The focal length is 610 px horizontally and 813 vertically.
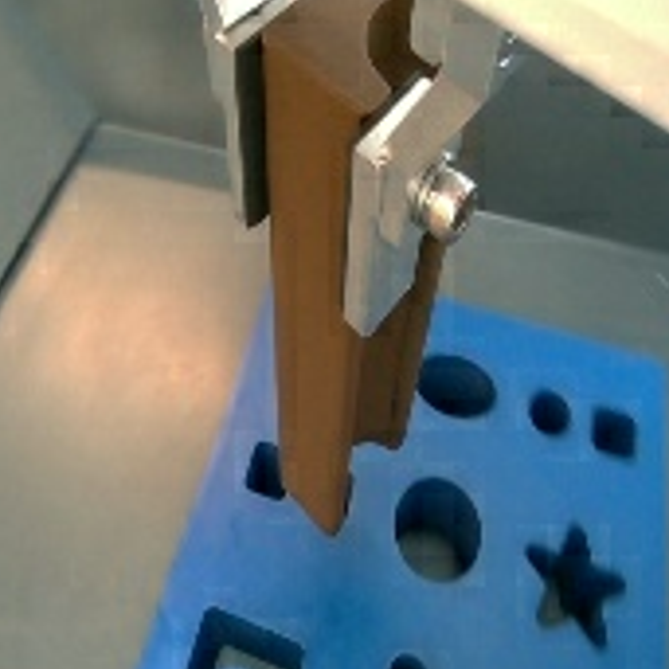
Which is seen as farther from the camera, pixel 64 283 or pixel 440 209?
pixel 64 283

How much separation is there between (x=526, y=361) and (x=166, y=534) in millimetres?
224

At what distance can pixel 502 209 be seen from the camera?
1.568 feet

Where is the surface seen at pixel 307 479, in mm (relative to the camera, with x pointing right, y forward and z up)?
(-10, 209, -37)

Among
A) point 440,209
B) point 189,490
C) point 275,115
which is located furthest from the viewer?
point 189,490

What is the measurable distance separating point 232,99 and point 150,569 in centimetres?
27.4

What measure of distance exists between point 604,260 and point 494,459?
0.636 feet

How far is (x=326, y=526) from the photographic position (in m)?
0.219

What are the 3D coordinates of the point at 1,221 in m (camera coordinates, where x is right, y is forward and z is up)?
(-0.257, 0.455, 0.066)

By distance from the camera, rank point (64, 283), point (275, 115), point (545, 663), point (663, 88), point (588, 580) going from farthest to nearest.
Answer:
point (64, 283), point (588, 580), point (545, 663), point (275, 115), point (663, 88)

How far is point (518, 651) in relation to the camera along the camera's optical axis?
0.283m

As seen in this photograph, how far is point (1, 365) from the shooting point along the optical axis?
41.4 centimetres

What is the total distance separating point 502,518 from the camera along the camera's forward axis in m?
0.312

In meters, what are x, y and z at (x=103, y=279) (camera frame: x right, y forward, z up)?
(-0.174, 0.450, 0.031)

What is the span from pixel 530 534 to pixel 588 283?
19.1cm

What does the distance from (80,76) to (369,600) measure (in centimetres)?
41.8

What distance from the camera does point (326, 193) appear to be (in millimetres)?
133

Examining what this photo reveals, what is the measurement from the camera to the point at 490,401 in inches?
13.97

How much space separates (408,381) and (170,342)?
0.271 m

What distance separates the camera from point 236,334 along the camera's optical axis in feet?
1.403

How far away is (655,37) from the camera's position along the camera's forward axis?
6.8cm

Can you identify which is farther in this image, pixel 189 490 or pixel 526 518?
pixel 189 490

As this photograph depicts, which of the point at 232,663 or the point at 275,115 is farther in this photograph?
the point at 232,663
